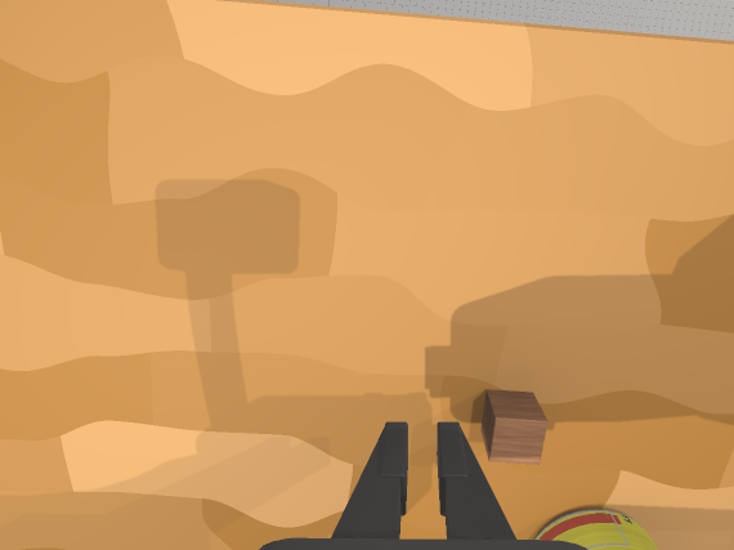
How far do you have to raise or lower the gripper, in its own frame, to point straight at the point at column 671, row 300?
Estimate: 49mm up.
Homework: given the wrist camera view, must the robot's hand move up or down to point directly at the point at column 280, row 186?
Head up to aim at the point at column 280, row 186.
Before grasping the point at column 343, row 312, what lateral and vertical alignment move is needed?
You'd go 39mm to the left and 43mm up.
